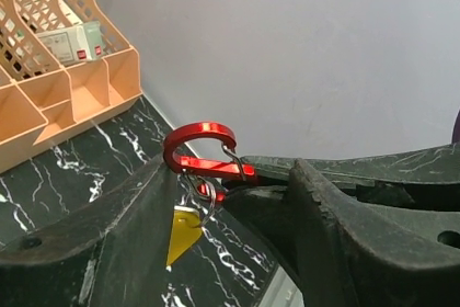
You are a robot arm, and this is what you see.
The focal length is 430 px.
### Would you say the small yellow key seen at (181, 217) is less than 60 mm from the gripper's fingertips?
(A) No
(B) Yes
(B) Yes

